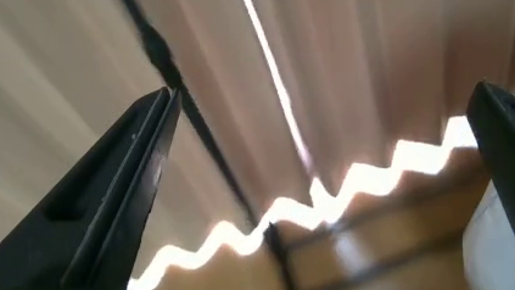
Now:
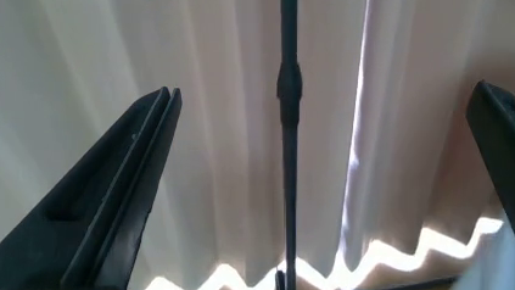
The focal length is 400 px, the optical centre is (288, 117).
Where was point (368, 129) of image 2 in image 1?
[287, 68]
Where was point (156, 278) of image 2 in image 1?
[163, 247]
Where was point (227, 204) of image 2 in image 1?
[192, 169]
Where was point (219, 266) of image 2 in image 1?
[213, 225]
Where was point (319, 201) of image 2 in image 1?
[275, 146]
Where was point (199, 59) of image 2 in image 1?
[104, 45]
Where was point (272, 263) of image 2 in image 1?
[259, 212]
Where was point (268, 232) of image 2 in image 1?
[241, 184]
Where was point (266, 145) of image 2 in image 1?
[202, 107]
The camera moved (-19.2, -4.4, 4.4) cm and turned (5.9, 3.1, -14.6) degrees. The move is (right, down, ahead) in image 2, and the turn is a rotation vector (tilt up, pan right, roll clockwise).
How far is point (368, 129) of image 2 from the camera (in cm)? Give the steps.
Match in image 1: (287, 68)
Lens distortion: small
Without the rotation = (287, 68) rotated by (-5.9, -3.1, 14.6) degrees = (273, 108)
Parallax in x = 273 − 368 = -95 px
Pixels from centre = 273 − 288 = -15 px
Depth = (focal length × move right − pixels from centre × move ahead) ÷ parallax = (400 × (-19.2) − (-15) × 4.4) ÷ (-95) = (-7680 − (-66)) ÷ (-95) = -7614 ÷ (-95) = 80.1 cm
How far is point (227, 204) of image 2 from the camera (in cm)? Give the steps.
Match in image 1: (192, 169)
Lens distortion: small
Without the rotation = (192, 169) rotated by (-5.9, -3.1, 14.6) degrees = (152, 183)
Parallax in x = 152 − 227 = -75 px
Pixels from centre = 152 − 288 = -136 px
Depth = (focal length × move right − pixels from centre × move ahead) ÷ parallax = (400 × (-19.2) − (-136) × 4.4) ÷ (-75) = (-7680 − (-598.4)) ÷ (-75) = -7081.6 ÷ (-75) = 94.4 cm
